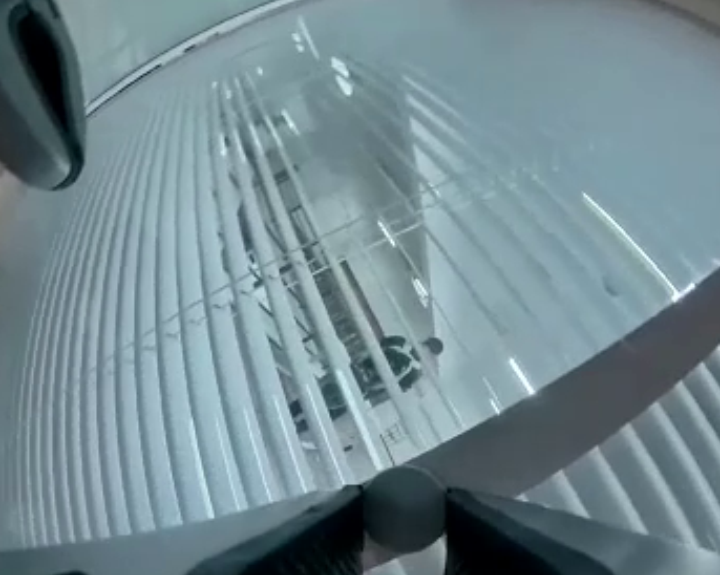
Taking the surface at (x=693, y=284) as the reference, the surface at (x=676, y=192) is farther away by 4 centimeters.
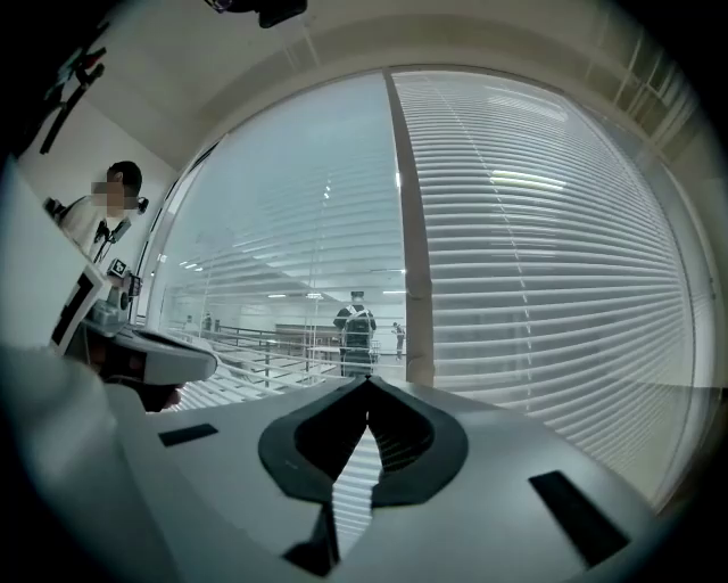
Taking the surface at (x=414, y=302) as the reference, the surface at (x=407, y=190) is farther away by 4 centimeters.
